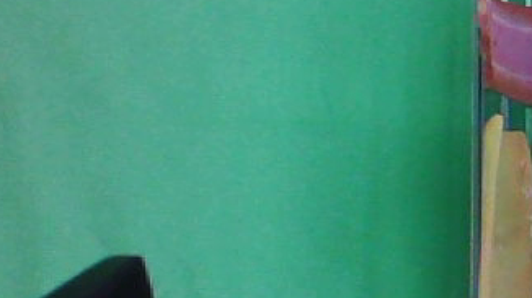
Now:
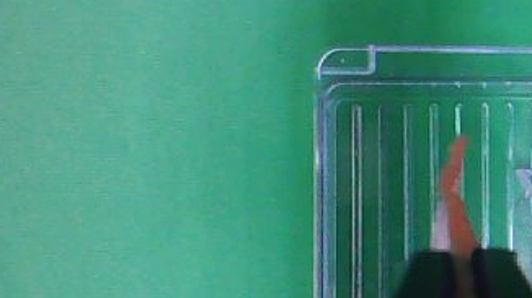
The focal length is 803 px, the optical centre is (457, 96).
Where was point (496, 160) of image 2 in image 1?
out of view
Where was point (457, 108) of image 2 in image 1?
out of view
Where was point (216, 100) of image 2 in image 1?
out of view
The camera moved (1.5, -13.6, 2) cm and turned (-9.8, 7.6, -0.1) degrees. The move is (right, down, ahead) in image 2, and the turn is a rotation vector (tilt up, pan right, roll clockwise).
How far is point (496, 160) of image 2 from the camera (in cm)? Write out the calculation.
Match in image 1: out of view, so can't triangulate
Estimated depth ≈ 34.6 cm
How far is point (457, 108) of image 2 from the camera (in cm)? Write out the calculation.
Match in image 1: out of view, so can't triangulate
Estimated depth ≈ 34.3 cm
